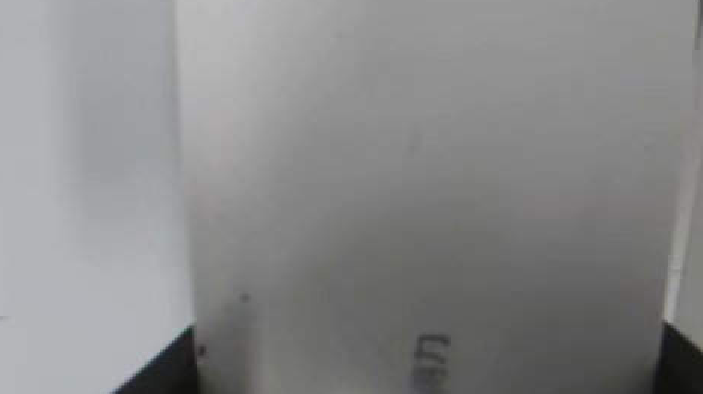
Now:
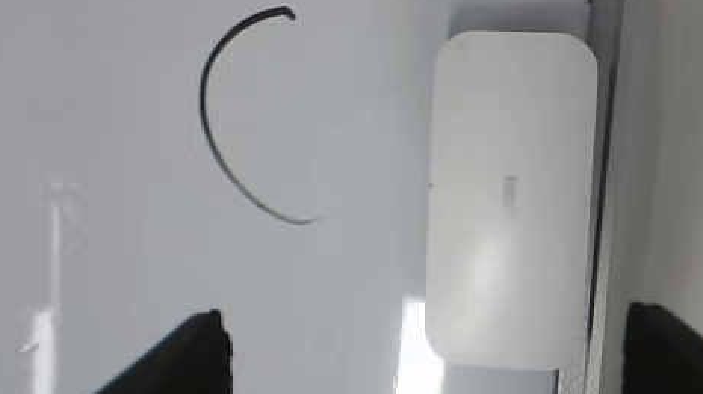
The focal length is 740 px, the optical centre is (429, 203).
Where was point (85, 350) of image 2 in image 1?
out of view
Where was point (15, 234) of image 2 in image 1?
out of view
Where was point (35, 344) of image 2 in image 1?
out of view
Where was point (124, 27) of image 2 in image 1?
out of view
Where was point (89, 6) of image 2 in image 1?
out of view
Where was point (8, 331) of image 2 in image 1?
out of view
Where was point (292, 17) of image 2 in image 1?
out of view
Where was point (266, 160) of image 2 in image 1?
out of view
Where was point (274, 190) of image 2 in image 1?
out of view
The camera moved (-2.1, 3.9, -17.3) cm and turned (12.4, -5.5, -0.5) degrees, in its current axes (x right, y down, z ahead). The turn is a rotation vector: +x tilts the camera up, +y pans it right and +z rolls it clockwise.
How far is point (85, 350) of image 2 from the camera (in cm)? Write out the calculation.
Match in image 1: out of view, so can't triangulate
Estimated depth ≈ 33.1 cm
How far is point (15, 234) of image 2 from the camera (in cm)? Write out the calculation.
Match in image 1: out of view, so can't triangulate
Estimated depth ≈ 32.8 cm
